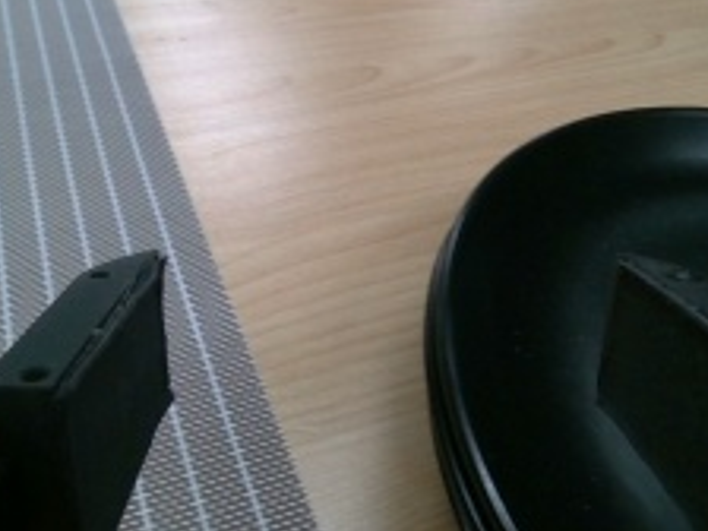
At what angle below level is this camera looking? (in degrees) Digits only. 46
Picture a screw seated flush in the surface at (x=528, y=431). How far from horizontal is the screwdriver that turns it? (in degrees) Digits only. 57
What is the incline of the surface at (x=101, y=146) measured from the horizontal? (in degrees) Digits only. 0
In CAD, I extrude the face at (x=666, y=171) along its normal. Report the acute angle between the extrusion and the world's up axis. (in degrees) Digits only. 35
